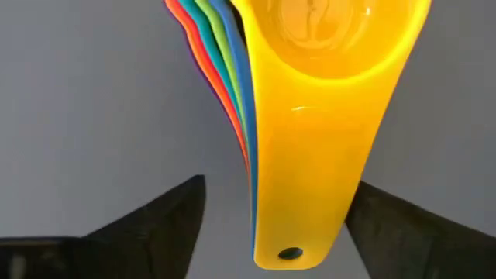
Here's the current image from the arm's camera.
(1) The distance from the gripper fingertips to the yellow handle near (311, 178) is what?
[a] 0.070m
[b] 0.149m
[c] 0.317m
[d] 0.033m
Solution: [d]
